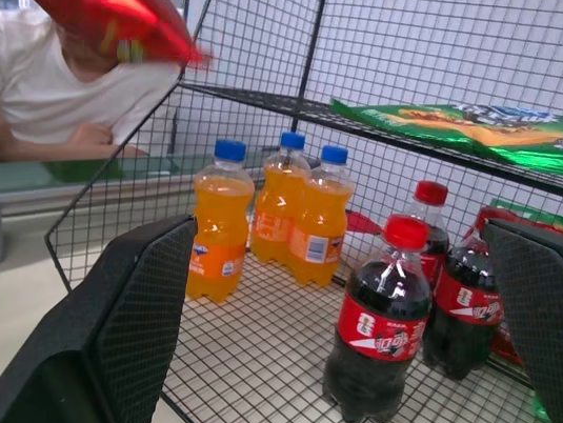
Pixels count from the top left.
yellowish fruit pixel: yellowish fruit not found
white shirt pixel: <51, 92>
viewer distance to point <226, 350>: 360 millimeters
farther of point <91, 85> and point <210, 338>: point <91, 85>
